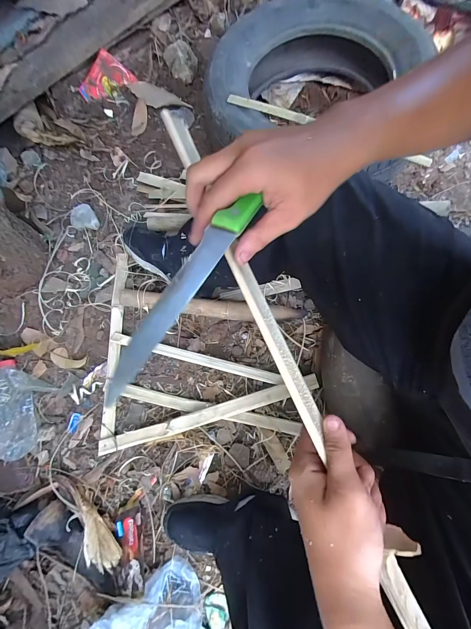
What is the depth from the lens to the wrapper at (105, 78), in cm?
94.6
